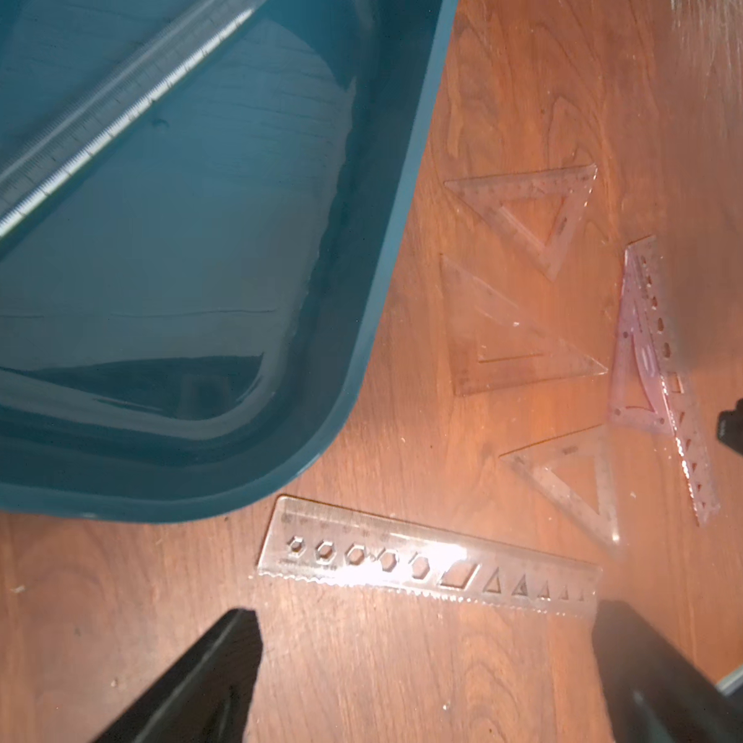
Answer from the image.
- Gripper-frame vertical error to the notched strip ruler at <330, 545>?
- down: 6.3 centimetres
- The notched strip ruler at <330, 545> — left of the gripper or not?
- yes
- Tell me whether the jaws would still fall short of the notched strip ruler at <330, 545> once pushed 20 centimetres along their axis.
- no
